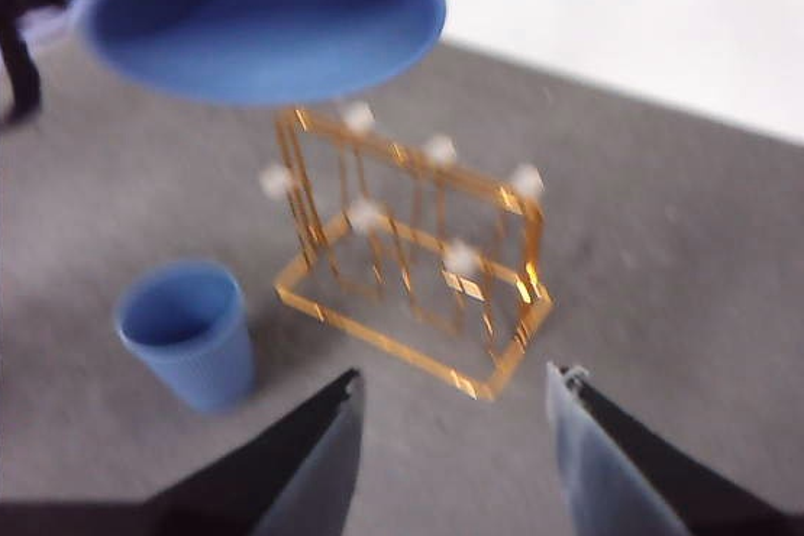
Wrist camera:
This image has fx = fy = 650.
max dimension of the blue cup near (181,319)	118 mm
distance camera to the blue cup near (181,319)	505 mm
